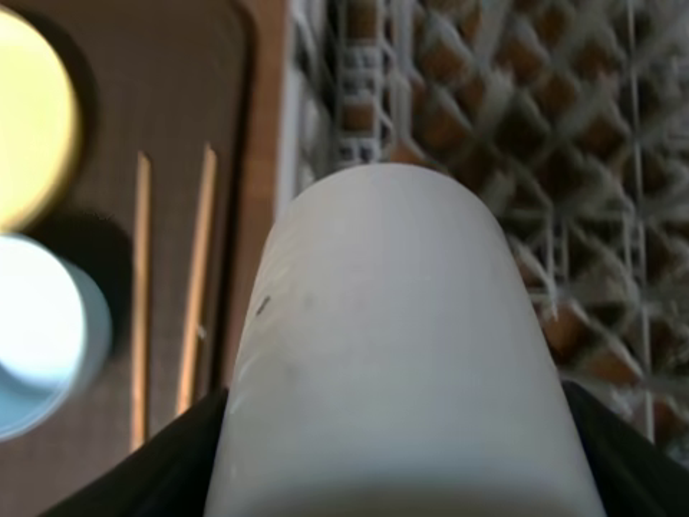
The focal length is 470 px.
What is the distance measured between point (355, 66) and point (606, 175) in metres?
0.187

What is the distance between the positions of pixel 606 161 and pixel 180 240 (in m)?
0.297

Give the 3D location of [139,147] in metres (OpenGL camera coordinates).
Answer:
(-0.148, 0.081, -0.352)

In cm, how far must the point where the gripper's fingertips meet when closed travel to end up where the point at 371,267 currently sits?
3.4

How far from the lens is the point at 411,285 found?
0.082 meters

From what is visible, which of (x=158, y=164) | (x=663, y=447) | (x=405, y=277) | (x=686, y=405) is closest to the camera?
(x=663, y=447)

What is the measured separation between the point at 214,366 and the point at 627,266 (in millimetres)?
281

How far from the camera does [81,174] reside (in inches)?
13.98

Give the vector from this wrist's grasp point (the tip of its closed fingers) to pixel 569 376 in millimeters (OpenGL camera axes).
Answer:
(134, -41, -188)

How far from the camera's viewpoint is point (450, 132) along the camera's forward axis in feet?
1.023

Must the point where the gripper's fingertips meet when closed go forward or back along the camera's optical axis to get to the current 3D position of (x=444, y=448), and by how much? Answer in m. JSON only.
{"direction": "back", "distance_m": 0.032}

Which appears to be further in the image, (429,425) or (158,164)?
(158,164)

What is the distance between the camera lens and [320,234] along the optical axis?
3.83 inches

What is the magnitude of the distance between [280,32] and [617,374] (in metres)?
0.333

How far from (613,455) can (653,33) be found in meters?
0.337

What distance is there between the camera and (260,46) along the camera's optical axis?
13.74 inches

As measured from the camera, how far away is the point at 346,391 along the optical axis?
0.229ft

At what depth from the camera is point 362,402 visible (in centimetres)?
6.8

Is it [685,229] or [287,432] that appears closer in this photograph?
[287,432]

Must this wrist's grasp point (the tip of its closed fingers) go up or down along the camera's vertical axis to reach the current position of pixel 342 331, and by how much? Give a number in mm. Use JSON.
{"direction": "up", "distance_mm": 22}

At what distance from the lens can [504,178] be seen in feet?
0.991

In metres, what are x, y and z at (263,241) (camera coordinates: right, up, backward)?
(-0.055, 0.012, -0.331)

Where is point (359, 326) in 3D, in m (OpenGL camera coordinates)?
(0.003, -0.011, -0.077)

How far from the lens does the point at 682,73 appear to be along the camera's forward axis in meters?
0.292

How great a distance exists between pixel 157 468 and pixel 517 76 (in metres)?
0.319

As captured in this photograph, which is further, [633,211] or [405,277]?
[633,211]

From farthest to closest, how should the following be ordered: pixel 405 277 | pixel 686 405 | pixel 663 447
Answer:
pixel 686 405 → pixel 405 277 → pixel 663 447
